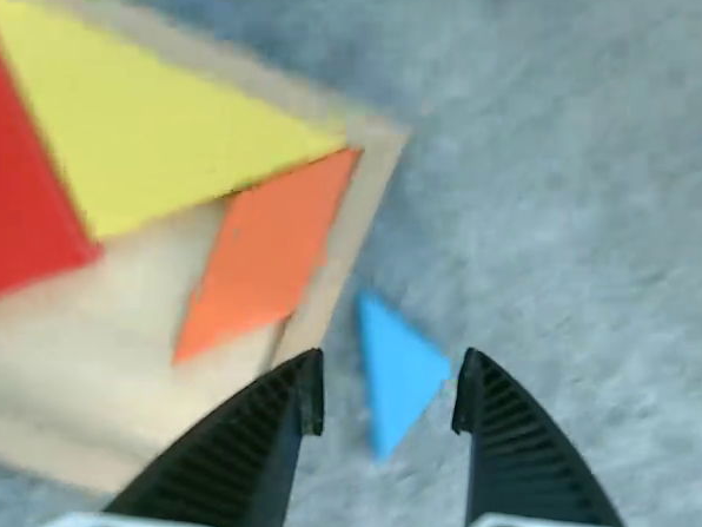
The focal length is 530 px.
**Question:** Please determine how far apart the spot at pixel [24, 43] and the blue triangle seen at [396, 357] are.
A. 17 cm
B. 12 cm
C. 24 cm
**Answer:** B

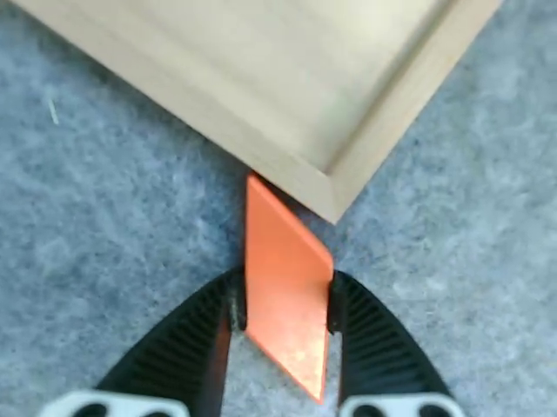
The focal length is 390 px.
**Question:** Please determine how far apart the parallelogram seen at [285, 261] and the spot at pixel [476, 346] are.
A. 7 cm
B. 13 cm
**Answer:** A

